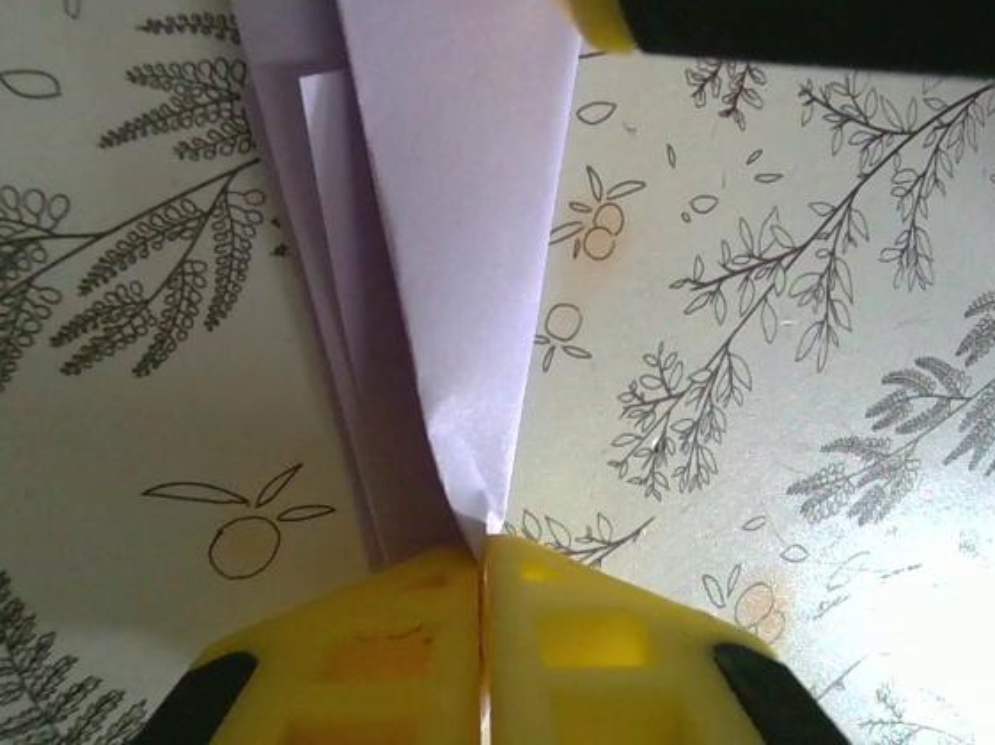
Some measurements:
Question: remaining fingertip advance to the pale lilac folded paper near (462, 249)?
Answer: 1.6 centimeters

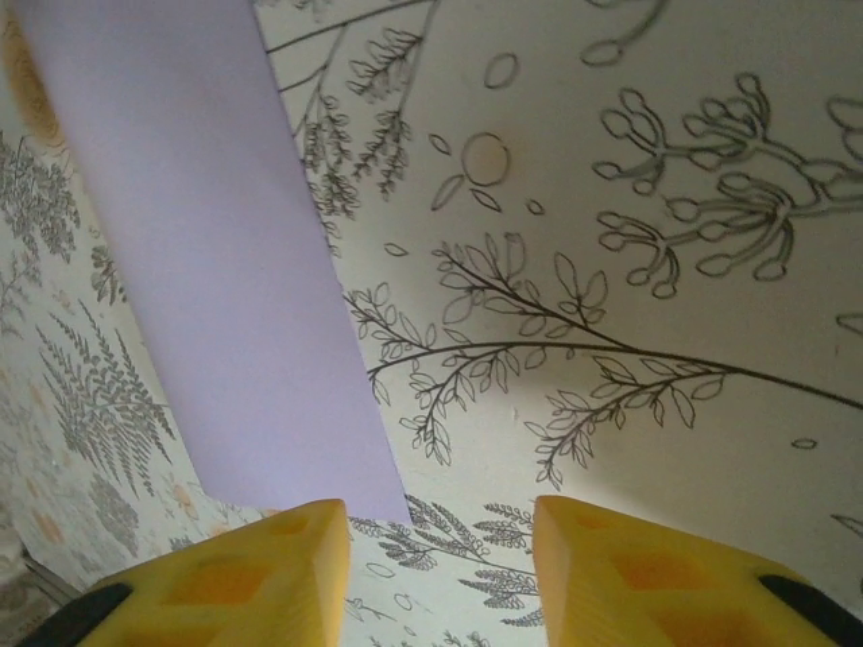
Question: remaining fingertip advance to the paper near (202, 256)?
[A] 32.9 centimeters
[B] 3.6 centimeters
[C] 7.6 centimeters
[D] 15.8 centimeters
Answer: [C]

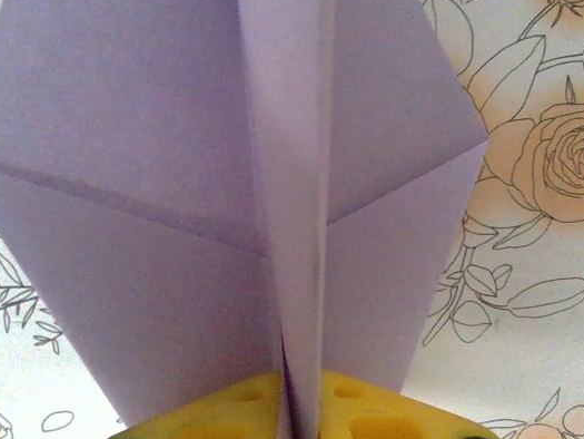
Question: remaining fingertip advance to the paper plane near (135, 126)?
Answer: 1.3 centimeters

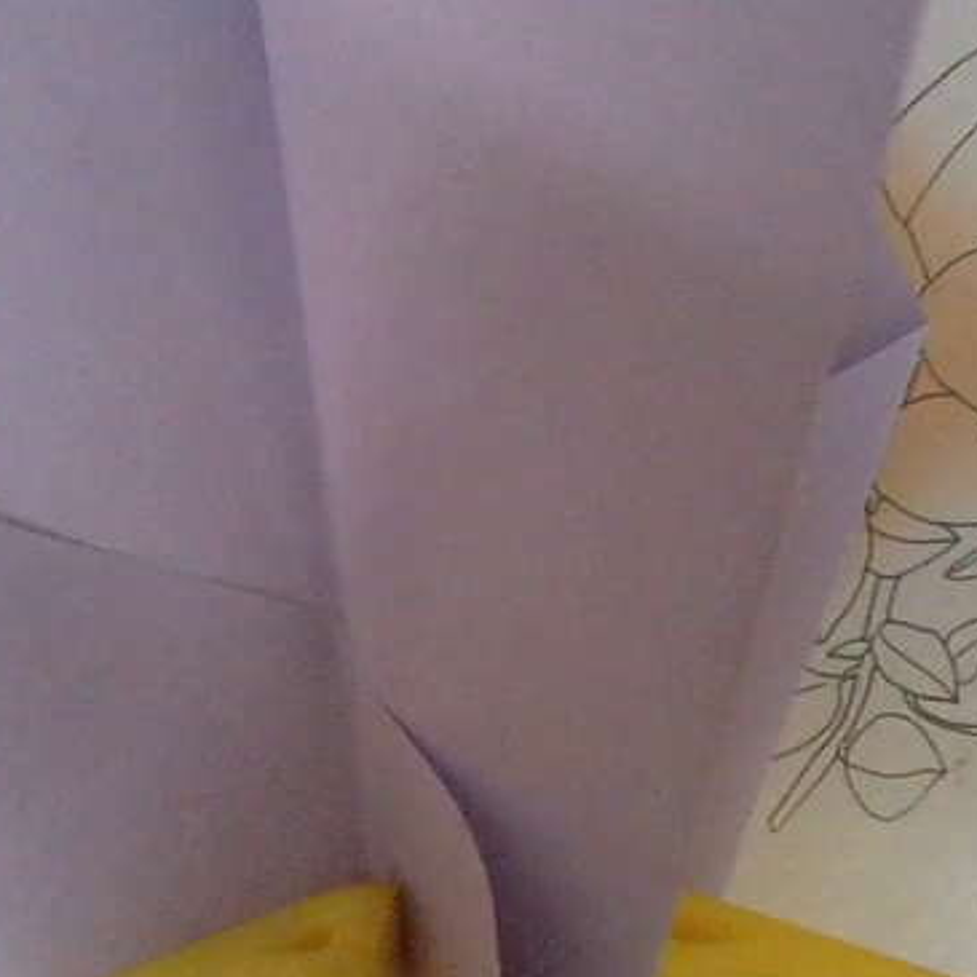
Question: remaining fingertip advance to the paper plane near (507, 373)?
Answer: 0.6 centimeters

